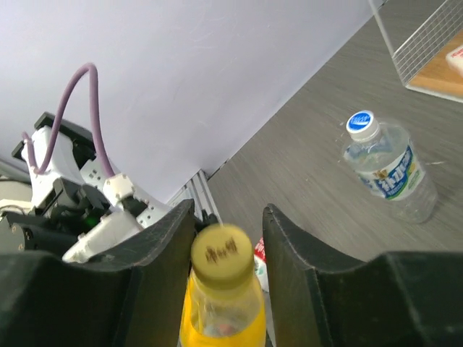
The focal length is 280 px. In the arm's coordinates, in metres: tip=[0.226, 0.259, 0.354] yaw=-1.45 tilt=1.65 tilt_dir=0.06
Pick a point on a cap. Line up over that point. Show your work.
Cap: at (362, 126)
Spot straight below the gripper: (412, 346)
Error right in the image ≈ 0.072 m (measured in the arm's xy plane; from this camera angle, the point appears left of the landing spot)
Error up in the image ≈ 0.155 m
Image right, in the arm's axes = (cos(yaw), sin(yaw)) = (cos(-1.45), sin(-1.45)) = (0.121, -0.993)
Image up, in the arm's axes = (-sin(yaw), cos(yaw)) = (0.993, 0.121)
Move = error right × image right + error up × image up = 0.072 × (0.121, -0.993) + 0.155 × (0.993, 0.121) = (0.163, -0.053) m
Target = tip + move = (0.226, 0.259) + (0.163, -0.053) = (0.389, 0.206) m
Length of the move = √(0.163² + (-0.053)²) = 0.171 m
Already lined up (within 0.02 m)? 0.171 ≥ 0.02, so no
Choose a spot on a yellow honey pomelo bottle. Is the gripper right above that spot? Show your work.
Yellow honey pomelo bottle: at (224, 312)
Spot straight below the gripper: (412, 346)
Error right in the image ≈ -0.022 m
Error up in the image ≈ -0.042 m (measured in the arm's xy plane; from this camera angle, the point appears above the landing spot)
Image right, in the arm's axes = (cos(yaw), sin(yaw)) = (cos(-1.45), sin(-1.45)) = (0.121, -0.993)
Image up, in the arm's axes = (-sin(yaw), cos(yaw)) = (0.993, 0.121)
Move = error right × image right + error up × image up = -0.022 × (0.121, -0.993) + (-0.042) × (0.993, 0.121) = (-0.044, 0.017) m
Target = tip + move = (0.226, 0.259) + (-0.044, 0.017) = (0.182, 0.276) m
Length of the move = √((-0.044)² + 0.017²) = 0.047 m
Lined up (within 0.02 m)? 0.047 ≥ 0.02, so no
